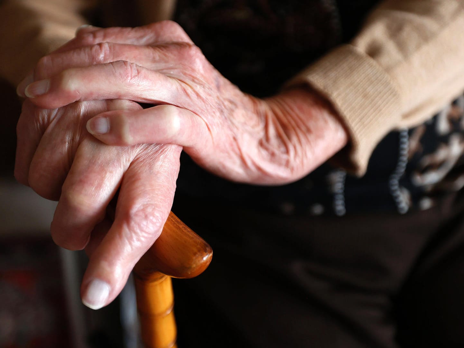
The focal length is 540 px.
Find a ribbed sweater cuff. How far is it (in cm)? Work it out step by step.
Location: (356, 100)
Opposite edges: (336, 48), (365, 169)
Size in pixels = √((365 - 336)² + (169 - 48)²) = 124 px
Actual size ≈ 7.5 cm
Depth = focal length × actual size / size in pixels = 540 × 7.5 / 124 = 32.7 cm
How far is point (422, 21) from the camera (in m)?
0.342
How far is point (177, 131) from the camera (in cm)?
24.5
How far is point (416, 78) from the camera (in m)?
0.333
